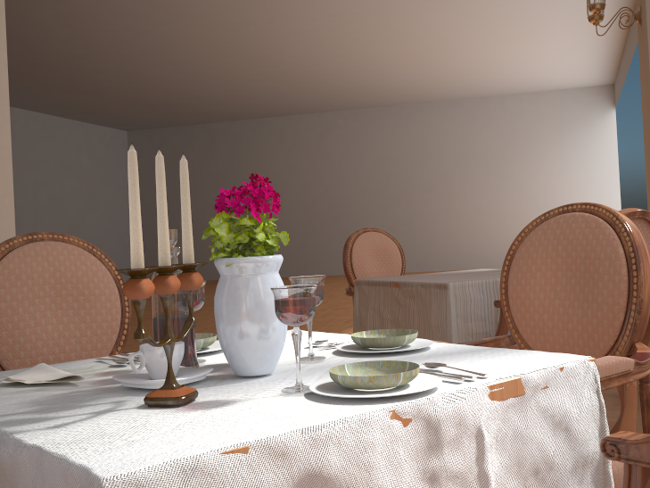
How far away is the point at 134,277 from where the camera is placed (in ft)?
3.10

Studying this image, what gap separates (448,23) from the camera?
11650 millimetres

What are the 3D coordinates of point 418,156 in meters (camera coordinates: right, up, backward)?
(2.22, 2.07, -18.63)

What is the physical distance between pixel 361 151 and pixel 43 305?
17.4 metres

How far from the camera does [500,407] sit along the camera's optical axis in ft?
3.41

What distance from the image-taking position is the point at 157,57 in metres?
13.0

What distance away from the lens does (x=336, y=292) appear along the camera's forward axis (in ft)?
43.2

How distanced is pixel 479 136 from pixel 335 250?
440 centimetres

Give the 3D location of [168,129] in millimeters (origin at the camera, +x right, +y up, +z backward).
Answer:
(-4052, 2957, -20633)

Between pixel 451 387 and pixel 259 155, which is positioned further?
pixel 259 155

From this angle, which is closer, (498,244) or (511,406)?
(511,406)

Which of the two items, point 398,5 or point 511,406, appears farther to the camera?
point 398,5

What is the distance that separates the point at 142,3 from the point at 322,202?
9776 mm

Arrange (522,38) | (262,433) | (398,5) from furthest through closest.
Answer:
(522,38) > (398,5) > (262,433)

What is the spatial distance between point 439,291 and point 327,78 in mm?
12543

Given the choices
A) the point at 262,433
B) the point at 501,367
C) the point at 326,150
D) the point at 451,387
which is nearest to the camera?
the point at 262,433

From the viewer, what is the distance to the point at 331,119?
63.2 ft

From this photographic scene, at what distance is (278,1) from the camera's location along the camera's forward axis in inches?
403

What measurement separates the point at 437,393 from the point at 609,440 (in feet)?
0.78

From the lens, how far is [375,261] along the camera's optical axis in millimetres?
4408

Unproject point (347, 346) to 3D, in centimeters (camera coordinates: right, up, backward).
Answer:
(4, -18, -139)

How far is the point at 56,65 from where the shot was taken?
43.6 feet

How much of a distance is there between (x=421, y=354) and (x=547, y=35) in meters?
12.3
